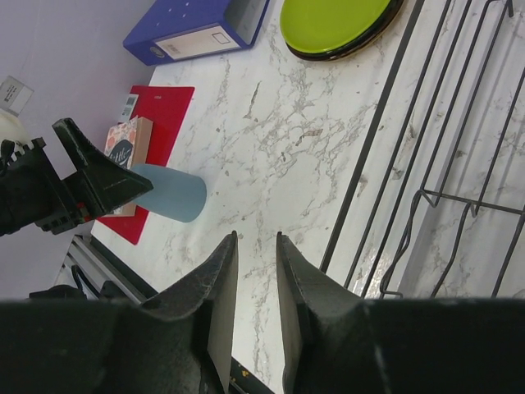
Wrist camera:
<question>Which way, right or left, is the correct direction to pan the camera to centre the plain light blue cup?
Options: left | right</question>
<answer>left</answer>
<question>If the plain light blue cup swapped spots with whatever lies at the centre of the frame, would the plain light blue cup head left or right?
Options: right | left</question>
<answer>right</answer>
